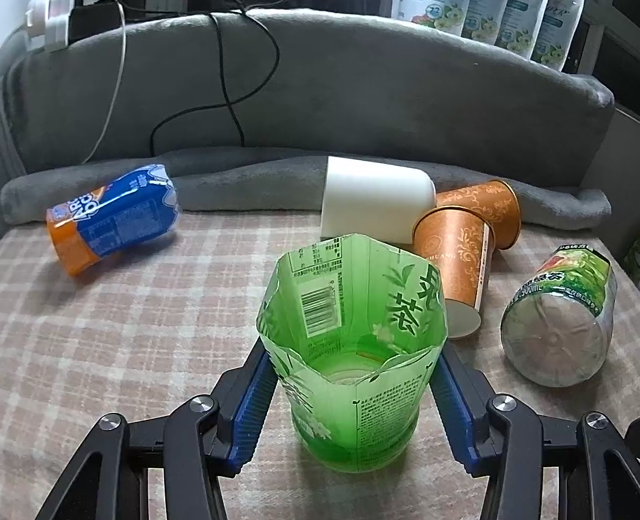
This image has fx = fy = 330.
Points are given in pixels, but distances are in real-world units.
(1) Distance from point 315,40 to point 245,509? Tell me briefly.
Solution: 36.2 centimetres
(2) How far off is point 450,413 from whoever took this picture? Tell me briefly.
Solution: 8.2 centimetres, roughly.
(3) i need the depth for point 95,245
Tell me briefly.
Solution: Approximately 22.8 centimetres.
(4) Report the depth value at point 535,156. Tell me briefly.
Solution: Depth: 34.7 centimetres.
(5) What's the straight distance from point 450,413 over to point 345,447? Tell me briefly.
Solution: My estimate is 5.9 centimetres.
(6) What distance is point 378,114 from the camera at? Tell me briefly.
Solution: Point 378,114 sits about 31.4 centimetres away.
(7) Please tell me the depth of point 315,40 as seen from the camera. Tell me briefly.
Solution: Close to 26.0 centimetres.
